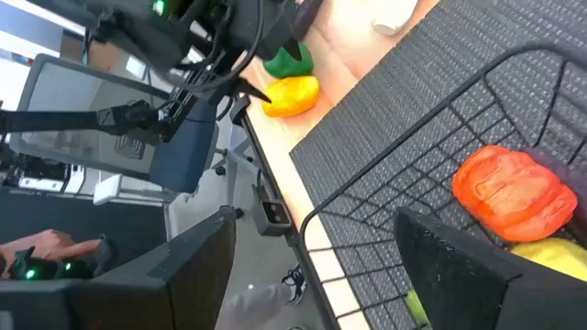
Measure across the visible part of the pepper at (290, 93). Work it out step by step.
True span ~ 5.6 cm
Endpoints: (289, 78), (292, 115)
Apparent span = sqrt((292 - 289)**2 + (115 - 78)**2) = 37 px
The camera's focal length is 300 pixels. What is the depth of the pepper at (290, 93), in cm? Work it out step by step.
Depth = focal length * true span / apparent span = 300 * 5.6 / 37 = 45.4 cm
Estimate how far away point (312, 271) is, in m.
0.377
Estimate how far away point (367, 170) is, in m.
0.232
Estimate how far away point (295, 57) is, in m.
0.412
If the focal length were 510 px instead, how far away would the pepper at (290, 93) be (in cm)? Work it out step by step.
Depth = focal length * true span / apparent span = 510 * 5.6 / 37 = 77.2 cm
